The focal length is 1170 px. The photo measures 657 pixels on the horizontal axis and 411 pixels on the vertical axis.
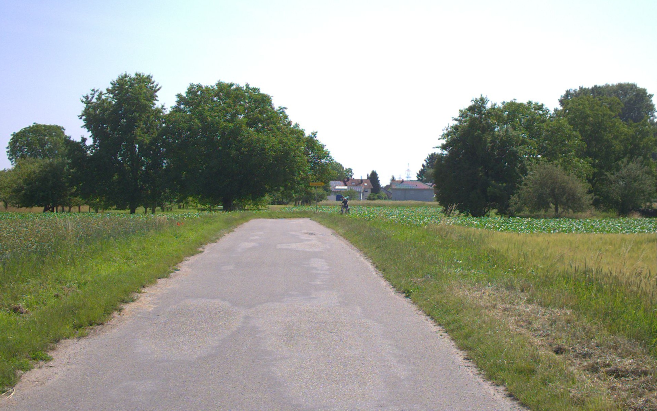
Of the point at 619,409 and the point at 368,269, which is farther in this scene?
the point at 368,269

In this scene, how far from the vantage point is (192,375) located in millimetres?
9277

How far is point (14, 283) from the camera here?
49.4 ft

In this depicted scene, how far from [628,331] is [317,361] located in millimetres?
2968

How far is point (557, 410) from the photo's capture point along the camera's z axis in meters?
7.69

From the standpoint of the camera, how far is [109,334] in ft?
41.4

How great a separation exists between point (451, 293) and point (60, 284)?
17.5 feet

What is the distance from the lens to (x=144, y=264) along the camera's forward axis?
831 inches

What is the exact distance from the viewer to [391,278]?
63.6ft

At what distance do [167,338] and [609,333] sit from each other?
168 inches

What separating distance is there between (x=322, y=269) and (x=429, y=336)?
9.52 m

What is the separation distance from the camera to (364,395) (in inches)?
331

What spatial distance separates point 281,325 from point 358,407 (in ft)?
14.6

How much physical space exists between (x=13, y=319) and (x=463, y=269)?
731cm

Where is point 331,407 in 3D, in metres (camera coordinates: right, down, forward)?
(0.04, 1.38, 7.93)

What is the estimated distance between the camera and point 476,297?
14285 millimetres

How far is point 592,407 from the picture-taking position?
7.67 meters

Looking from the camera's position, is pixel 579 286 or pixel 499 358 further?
pixel 579 286

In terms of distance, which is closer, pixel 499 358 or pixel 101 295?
pixel 499 358

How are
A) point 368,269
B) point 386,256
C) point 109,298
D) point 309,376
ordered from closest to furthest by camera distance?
point 309,376 < point 109,298 < point 368,269 < point 386,256

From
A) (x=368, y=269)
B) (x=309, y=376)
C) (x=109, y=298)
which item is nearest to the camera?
(x=309, y=376)

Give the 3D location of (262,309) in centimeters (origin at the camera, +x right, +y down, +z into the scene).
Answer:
(-76, 128, 1404)

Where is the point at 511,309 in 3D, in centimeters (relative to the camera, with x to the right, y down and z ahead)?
(208, 121, 1320)
